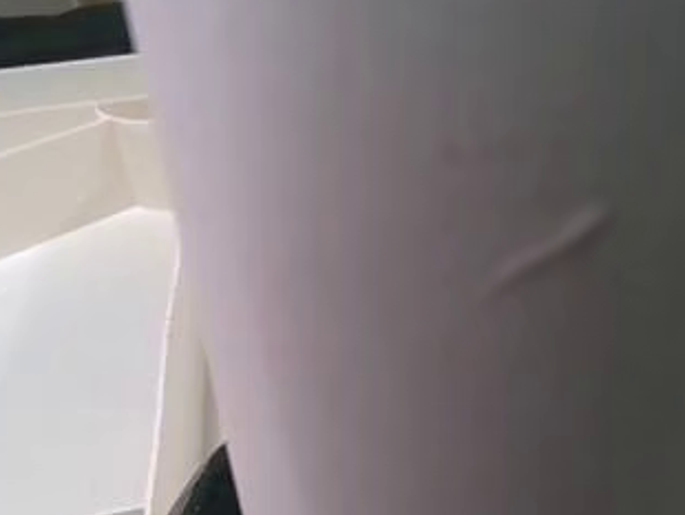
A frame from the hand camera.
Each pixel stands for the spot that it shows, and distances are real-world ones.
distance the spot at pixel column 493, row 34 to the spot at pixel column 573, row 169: 0.8 centimetres
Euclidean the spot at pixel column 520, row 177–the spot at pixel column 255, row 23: 1.7 centimetres
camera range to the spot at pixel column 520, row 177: 4.8 centimetres
